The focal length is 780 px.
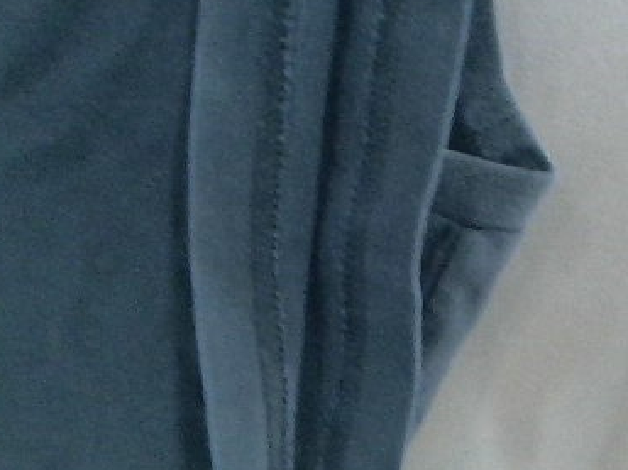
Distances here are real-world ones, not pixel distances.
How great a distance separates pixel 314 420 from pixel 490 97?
0.292 feet

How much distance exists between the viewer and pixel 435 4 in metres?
0.181

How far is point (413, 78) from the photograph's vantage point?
18.1 centimetres

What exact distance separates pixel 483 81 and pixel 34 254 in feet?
0.386

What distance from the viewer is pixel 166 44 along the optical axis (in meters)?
0.193

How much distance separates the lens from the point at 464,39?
18.3cm

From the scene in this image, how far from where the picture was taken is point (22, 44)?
7.59 inches

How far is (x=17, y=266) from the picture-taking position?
0.198 metres

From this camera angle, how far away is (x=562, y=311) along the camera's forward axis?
19.5 cm

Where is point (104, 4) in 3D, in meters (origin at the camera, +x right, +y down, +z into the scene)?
(-0.050, -0.055, 0.193)

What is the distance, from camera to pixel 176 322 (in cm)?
19.5

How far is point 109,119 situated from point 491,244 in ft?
0.323

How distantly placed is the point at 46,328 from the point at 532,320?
121 mm

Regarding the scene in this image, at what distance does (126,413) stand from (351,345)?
59 millimetres

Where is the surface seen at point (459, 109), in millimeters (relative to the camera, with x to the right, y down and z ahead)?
(35, -30, 188)

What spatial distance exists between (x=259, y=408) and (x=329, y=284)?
0.113 ft

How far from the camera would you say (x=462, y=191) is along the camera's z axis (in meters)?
0.187

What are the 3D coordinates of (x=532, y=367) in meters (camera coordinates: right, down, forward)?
(0.056, 0.034, 0.196)
